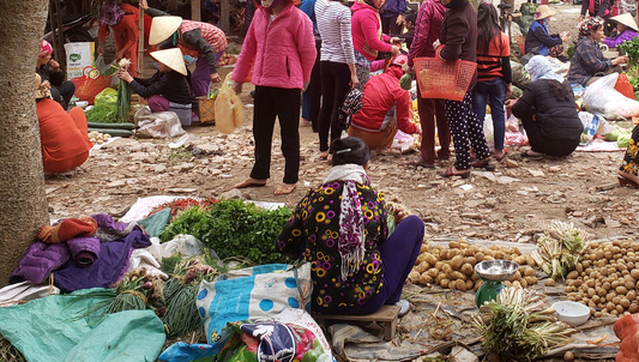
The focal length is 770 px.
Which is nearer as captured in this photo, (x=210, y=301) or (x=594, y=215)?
(x=210, y=301)

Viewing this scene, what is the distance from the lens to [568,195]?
6920mm

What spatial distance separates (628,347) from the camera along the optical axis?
140 inches

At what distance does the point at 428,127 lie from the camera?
7871mm

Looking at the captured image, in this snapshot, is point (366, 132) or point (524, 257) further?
point (366, 132)

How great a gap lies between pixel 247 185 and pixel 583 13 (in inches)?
572

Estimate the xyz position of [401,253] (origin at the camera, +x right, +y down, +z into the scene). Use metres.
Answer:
(0.45, 0.40, 4.29)

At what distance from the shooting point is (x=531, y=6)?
12918 millimetres

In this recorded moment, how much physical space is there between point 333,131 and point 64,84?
319 centimetres

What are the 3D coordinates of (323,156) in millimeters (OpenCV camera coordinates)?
(39, -261, 8176)

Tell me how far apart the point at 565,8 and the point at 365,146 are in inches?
882

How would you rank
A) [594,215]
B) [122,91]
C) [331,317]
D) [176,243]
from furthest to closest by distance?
1. [122,91]
2. [594,215]
3. [176,243]
4. [331,317]

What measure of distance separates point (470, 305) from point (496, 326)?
30.0 inches

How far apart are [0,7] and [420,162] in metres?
4.72

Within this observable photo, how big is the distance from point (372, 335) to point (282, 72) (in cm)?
294

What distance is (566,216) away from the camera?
640cm

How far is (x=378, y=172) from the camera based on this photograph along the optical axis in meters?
7.89

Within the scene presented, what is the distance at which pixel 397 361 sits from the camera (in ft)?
13.1

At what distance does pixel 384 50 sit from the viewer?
26.5ft

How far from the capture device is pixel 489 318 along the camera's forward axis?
4000mm

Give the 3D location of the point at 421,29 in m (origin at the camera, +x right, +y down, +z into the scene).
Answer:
(0.98, -1.46, 7.38)

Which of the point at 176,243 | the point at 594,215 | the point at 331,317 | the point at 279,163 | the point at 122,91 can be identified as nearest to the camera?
the point at 331,317

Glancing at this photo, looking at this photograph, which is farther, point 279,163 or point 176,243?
point 279,163
